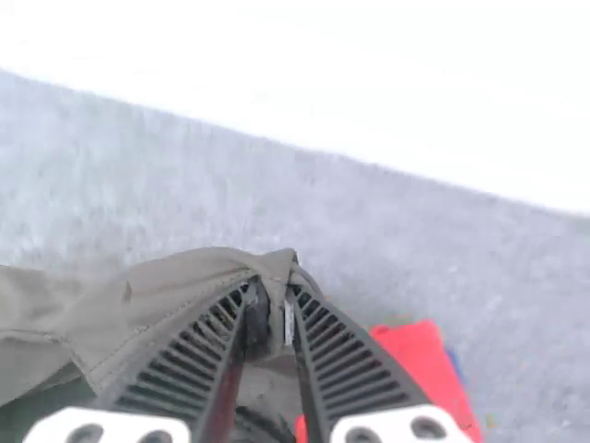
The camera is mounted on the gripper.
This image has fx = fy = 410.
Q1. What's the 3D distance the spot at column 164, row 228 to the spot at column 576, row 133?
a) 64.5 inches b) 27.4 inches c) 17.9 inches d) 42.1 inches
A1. c

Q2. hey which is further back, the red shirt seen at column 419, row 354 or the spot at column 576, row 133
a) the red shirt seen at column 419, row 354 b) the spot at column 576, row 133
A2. b

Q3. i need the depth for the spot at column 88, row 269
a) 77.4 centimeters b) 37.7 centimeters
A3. b

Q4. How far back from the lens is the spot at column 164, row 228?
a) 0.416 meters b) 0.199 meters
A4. a

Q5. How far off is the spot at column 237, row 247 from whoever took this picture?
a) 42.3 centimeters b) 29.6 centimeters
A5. a

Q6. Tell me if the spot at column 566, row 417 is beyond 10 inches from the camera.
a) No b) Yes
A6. b

